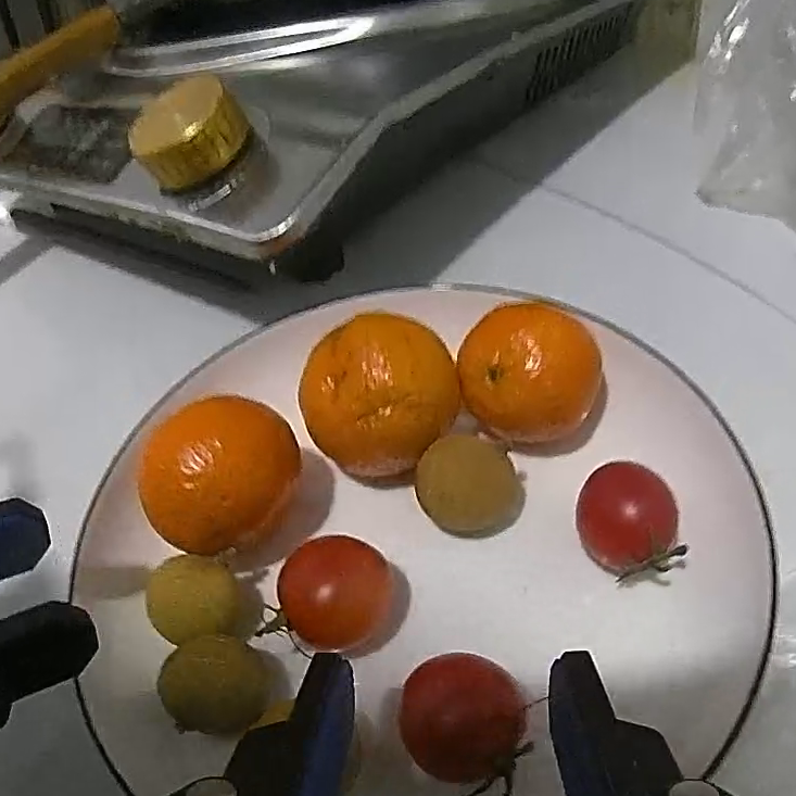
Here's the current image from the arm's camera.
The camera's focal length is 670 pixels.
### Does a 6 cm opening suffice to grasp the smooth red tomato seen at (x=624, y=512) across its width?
yes

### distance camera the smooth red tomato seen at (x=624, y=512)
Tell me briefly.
15.7 cm from the camera.

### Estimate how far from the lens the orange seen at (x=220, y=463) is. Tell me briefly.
Estimated at 15.4 cm.

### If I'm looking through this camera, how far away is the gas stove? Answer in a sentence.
I'd estimate 20.0 cm.

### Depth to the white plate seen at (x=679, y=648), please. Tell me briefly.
15.2 cm or so.

